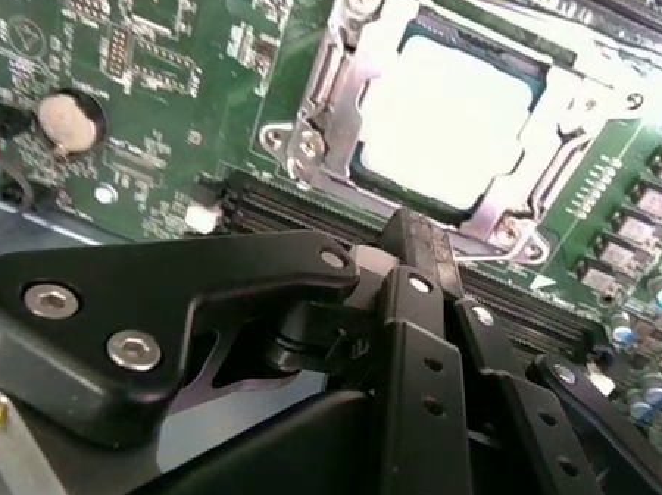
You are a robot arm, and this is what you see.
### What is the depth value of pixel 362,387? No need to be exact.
roughly 0.10 m

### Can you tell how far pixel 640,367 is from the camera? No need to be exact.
roughly 0.21 m

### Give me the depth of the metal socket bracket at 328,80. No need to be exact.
roughly 0.17 m

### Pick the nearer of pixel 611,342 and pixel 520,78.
pixel 520,78

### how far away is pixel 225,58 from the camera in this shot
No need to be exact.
roughly 0.18 m

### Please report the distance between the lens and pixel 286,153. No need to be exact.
roughly 0.19 m

